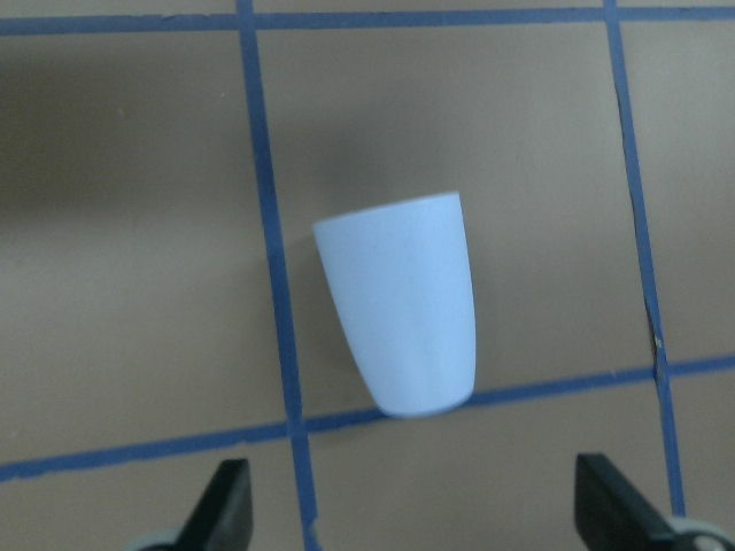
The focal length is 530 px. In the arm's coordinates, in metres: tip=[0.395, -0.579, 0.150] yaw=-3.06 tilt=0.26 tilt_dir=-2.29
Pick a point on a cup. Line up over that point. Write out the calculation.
Cup: at (394, 258)
Where the gripper would land: (343, 399)
Offset right in the image ~ 0.015 m
Offset up in the image ~ 0.074 m
Image right, in the arm's axes = (cos(yaw), sin(yaw)) = (cos(-3.06), sin(-3.06)) = (-0.997, -0.082)
Image up, in the arm's axes = (-sin(yaw), cos(yaw)) = (0.082, -0.997)
Move = offset right * image right + offset up * image up = 0.015 * (-0.997, -0.082) + 0.074 * (0.082, -0.997) = (-0.009, -0.075) m
New position = tip + move = (0.395, -0.579) + (-0.009, -0.075) = (0.386, -0.654) m
Distance to move = sqrt((-0.009)**2 + (-0.075)**2) = 0.076 m
Lined up already (within 0.02 m)? 0.076 >= 0.02, so no
